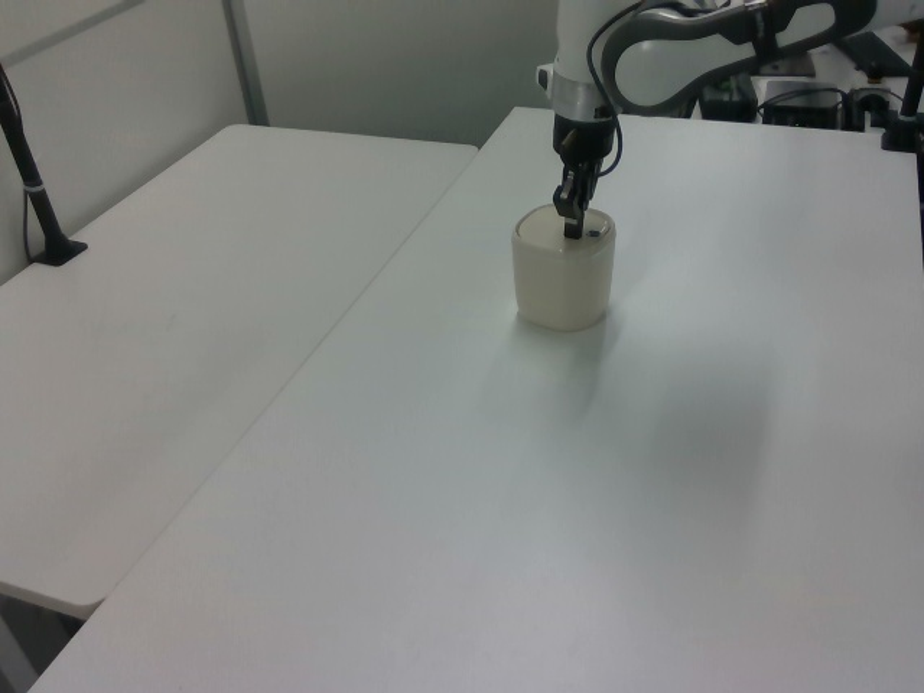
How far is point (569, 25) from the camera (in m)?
0.972
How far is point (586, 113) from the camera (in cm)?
102.4
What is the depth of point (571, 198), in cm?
108.0
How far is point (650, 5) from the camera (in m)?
0.927
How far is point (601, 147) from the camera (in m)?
1.064
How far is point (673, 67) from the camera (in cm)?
86.9
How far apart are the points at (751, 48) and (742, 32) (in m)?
0.018
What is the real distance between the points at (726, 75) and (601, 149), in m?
0.219
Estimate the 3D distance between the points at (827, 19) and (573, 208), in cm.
37.0
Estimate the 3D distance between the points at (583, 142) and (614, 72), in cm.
16.1
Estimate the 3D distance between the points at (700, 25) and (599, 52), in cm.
14.7
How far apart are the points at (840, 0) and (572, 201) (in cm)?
37.4
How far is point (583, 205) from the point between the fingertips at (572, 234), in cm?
5.3
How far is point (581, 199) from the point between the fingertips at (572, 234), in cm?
6.8
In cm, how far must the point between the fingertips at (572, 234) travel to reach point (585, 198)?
7.3
